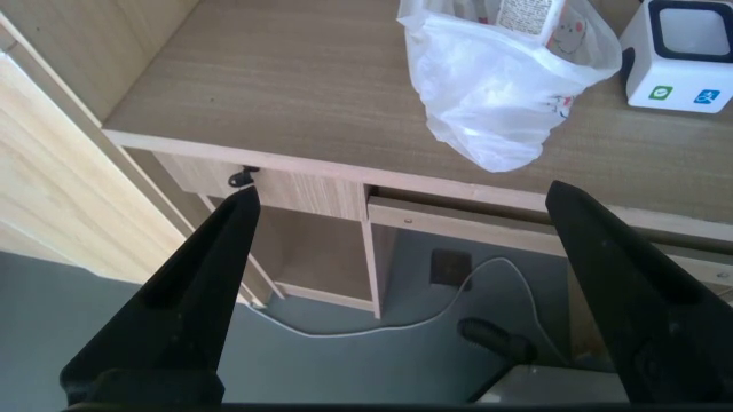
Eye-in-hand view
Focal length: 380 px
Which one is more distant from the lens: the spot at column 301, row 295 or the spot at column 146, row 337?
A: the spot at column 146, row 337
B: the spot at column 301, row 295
B
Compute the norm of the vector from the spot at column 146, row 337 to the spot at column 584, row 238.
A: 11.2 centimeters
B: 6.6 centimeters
A
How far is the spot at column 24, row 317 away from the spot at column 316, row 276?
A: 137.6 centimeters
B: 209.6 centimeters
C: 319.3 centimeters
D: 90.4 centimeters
D
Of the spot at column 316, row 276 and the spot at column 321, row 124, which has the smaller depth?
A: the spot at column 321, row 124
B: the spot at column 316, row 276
A
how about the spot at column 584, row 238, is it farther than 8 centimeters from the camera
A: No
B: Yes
B
